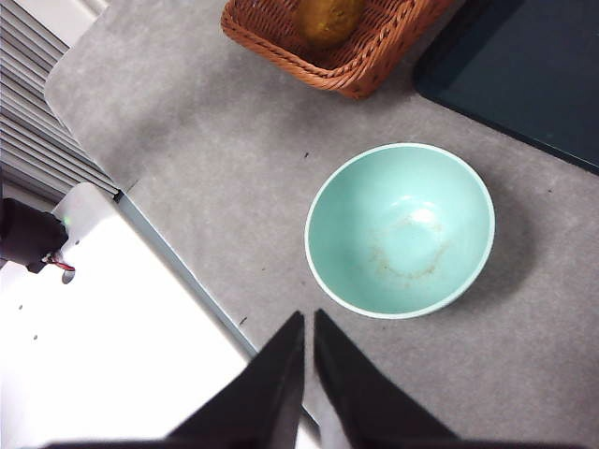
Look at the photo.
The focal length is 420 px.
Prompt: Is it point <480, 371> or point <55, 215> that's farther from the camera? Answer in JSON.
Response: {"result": "point <55, 215>"}

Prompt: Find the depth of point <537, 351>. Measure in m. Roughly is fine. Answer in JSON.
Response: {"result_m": 0.26}

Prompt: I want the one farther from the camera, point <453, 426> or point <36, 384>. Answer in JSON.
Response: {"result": "point <36, 384>"}

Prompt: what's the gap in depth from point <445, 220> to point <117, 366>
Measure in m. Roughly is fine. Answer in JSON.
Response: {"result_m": 0.07}

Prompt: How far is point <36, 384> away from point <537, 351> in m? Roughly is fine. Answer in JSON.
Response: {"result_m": 0.44}

